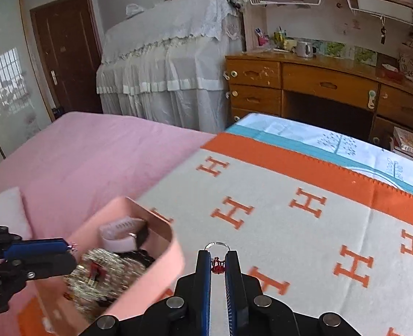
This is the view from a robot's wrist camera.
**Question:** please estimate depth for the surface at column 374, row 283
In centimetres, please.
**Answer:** I'd say 16.8 cm.

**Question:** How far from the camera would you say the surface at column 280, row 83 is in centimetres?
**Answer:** Maybe 108.7 cm.

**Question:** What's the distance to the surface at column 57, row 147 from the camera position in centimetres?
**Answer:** Somewhere near 104.3 cm.

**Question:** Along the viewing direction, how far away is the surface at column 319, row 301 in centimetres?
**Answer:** Maybe 17.2 cm.

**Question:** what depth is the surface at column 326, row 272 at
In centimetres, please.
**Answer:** Its depth is about 19.7 cm.

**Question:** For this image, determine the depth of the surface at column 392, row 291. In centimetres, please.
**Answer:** Depth: 15.2 cm.

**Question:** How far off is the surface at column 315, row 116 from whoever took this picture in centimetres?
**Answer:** Around 112.0 cm.

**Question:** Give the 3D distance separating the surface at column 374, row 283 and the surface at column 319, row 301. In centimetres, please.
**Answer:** Close to 7.4 cm.

